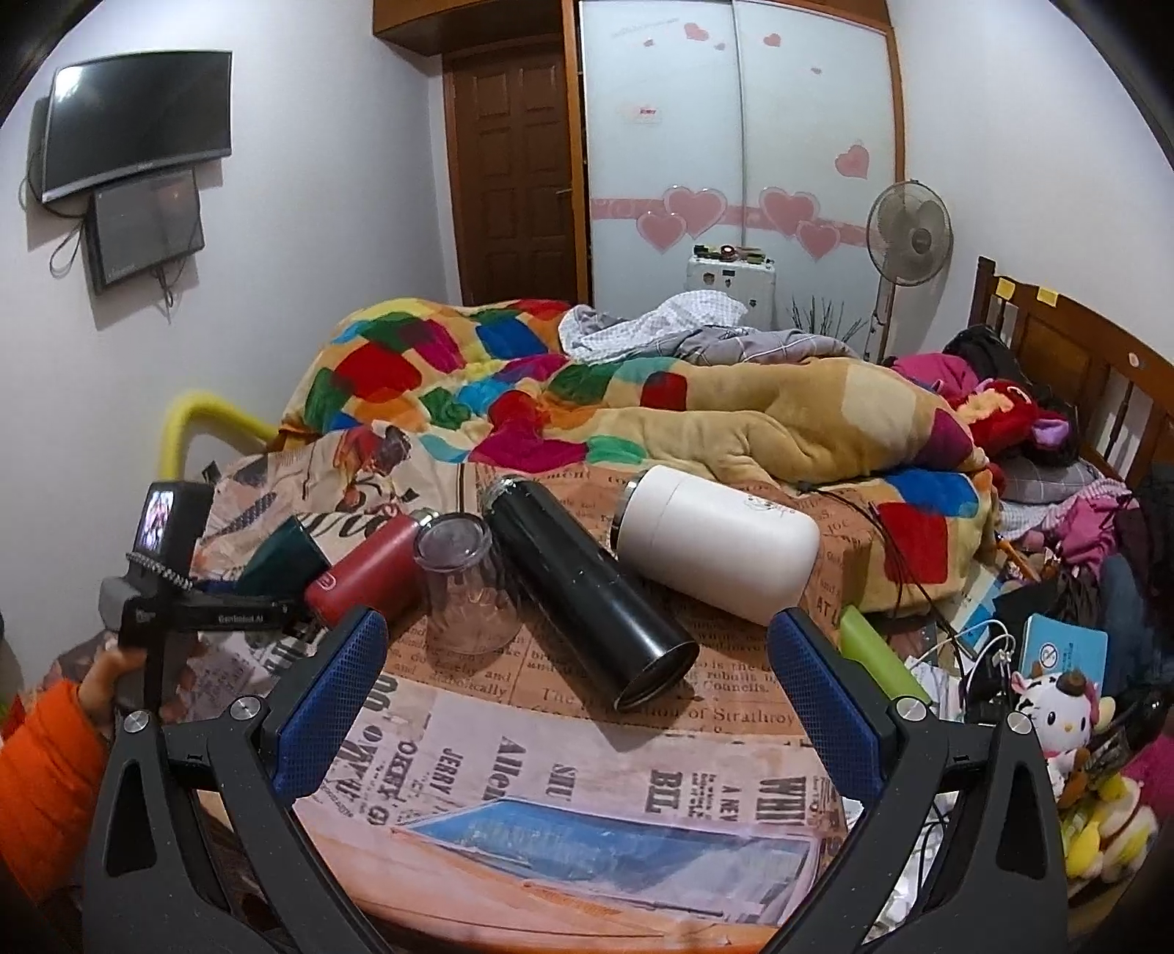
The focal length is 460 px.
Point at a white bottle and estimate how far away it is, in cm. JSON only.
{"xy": [739, 551], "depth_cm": 27.0}
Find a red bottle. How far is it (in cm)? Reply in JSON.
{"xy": [381, 574], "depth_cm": 30.2}
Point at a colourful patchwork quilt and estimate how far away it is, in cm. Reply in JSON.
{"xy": [486, 389], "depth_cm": 85.7}
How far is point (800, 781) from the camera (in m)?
0.20
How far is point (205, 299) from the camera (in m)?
1.01
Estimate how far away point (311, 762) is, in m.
0.07
